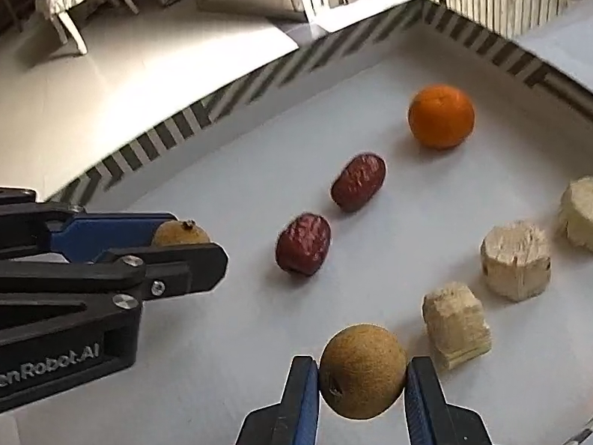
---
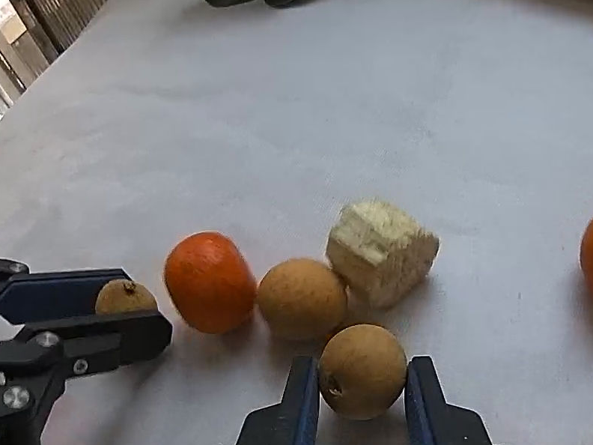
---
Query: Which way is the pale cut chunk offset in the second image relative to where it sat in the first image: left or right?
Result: Left.
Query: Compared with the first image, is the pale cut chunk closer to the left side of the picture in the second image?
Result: Yes.
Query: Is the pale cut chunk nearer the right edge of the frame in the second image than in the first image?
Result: No.
